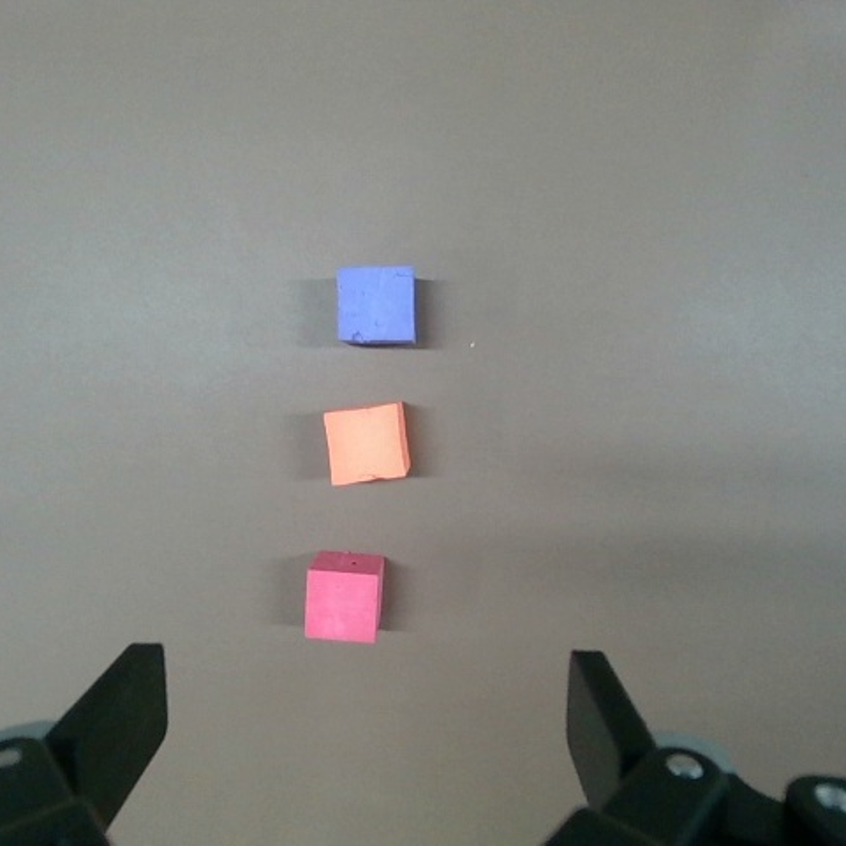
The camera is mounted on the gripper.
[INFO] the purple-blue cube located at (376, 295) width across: 6 cm
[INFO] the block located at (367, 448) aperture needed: 6 cm
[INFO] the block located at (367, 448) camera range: 56 cm
